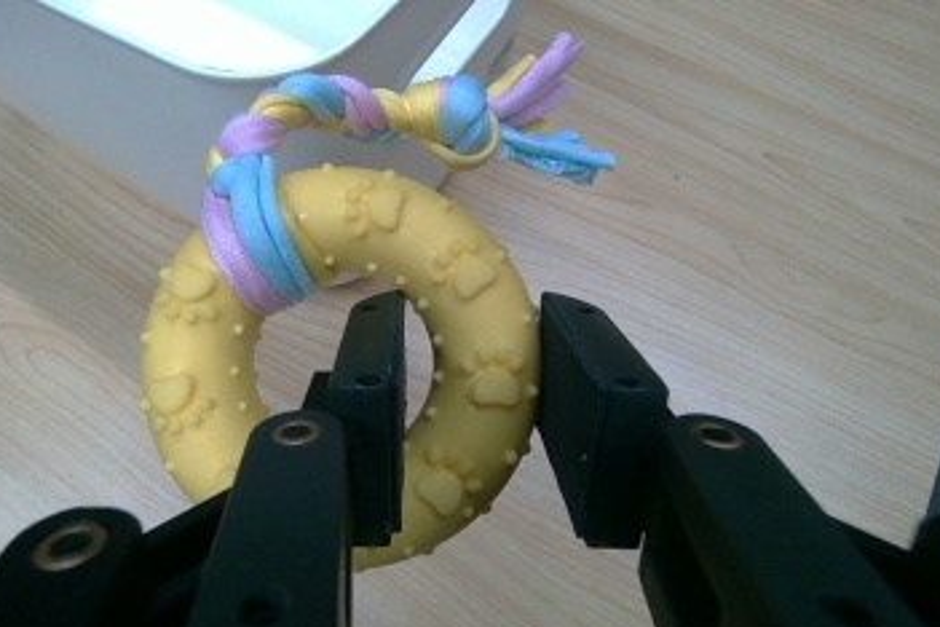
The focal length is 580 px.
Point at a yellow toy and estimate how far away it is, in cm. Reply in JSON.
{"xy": [344, 221], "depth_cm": 9.4}
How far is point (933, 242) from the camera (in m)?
0.29
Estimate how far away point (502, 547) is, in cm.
24.2
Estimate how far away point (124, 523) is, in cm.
6.0
